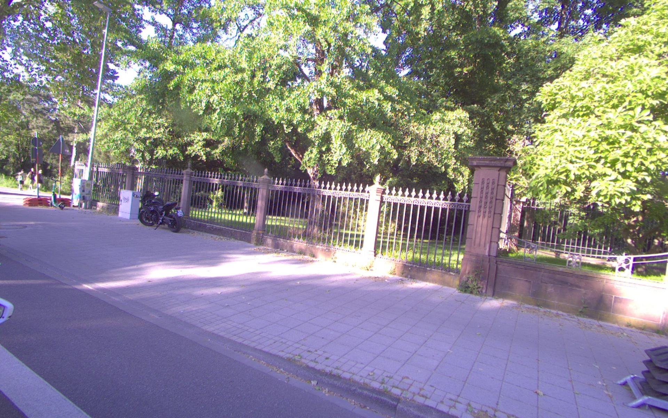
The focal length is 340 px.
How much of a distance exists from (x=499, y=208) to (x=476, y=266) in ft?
3.99

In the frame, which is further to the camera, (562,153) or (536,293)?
(536,293)

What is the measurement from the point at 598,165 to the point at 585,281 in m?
2.28

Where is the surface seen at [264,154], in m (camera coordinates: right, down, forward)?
(-5.67, -4.89, 27.36)

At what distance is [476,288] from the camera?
22.9ft

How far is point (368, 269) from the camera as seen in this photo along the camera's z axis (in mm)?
8272

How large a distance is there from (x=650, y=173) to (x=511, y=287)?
2925 millimetres

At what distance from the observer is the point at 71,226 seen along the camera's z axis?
10340 mm

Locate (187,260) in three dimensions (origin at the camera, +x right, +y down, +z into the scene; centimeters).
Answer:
(-327, 89, 756)

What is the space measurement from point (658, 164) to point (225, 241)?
9541 millimetres

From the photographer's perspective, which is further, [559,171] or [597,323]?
[597,323]

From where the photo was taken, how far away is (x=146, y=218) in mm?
11422

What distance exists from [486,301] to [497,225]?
1.47 meters

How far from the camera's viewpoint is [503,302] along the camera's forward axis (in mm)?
6604

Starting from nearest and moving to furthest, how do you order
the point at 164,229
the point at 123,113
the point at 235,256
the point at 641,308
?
1. the point at 641,308
2. the point at 235,256
3. the point at 164,229
4. the point at 123,113

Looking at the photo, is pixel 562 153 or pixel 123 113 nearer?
pixel 562 153

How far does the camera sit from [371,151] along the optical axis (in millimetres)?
8750

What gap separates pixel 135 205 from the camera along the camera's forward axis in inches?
516

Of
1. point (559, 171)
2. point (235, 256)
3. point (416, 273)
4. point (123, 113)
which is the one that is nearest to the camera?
point (559, 171)

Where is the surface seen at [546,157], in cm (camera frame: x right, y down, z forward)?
(378, -104, 616)

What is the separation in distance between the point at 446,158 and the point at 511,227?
17.8ft

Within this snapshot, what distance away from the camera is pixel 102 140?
18013mm

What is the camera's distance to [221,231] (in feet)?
36.4
